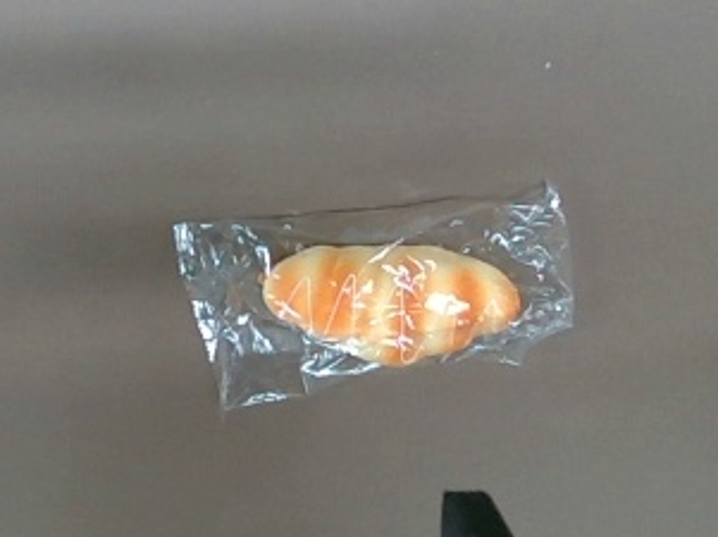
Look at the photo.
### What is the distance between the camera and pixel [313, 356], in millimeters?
495 millimeters.

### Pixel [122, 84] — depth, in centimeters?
44.7 centimeters.

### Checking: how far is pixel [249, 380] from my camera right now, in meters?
0.501 meters.

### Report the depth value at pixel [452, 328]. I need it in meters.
0.483 meters.

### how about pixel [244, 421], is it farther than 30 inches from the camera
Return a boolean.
False

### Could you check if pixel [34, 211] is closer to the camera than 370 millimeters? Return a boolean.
False

